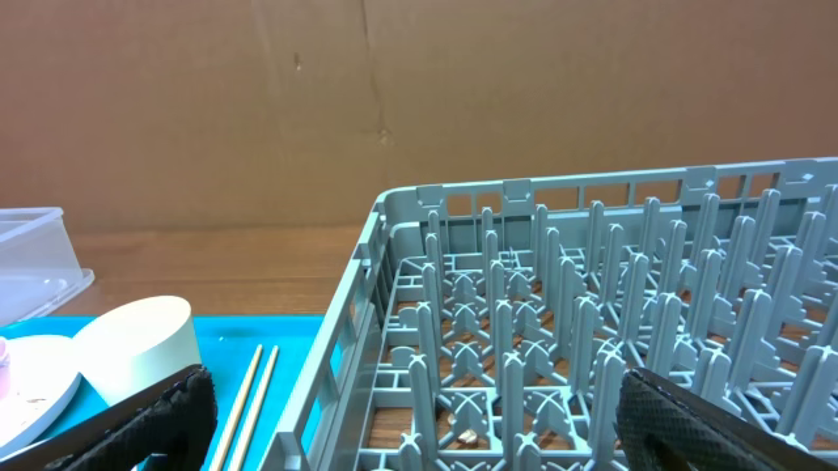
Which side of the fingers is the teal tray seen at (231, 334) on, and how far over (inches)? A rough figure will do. My estimate is 7 in left.
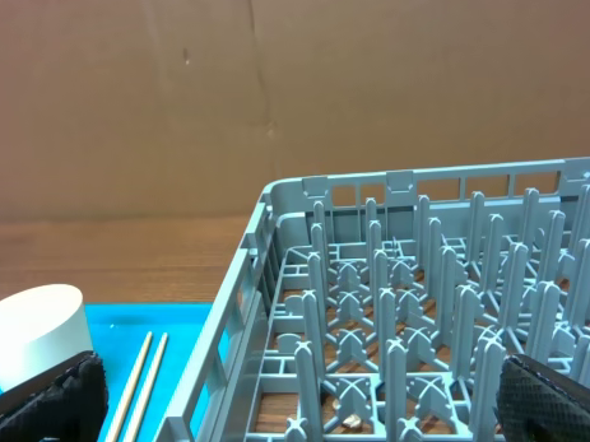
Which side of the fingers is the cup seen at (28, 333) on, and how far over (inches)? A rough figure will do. My estimate is 8 in left.
